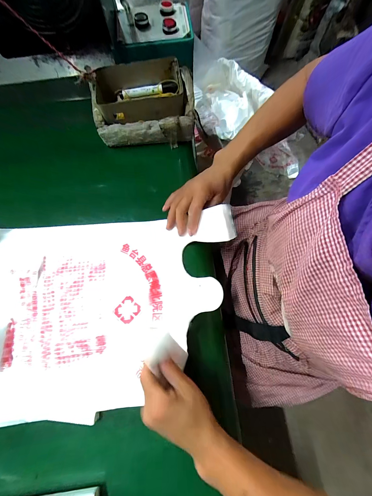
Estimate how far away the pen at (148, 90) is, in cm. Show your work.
Opposite edges: (116, 94), (178, 86)
Physical span parallel to the image plane ~ 13.9 cm
Span in pixels = sqrt((178 - 116)**2 + (94 - 86)**2) = 63 px
Focal length ~ 210 px
Distance = focal length * physical span / span in pixels = 210 * 13.9 / 63 = 46.3 cm
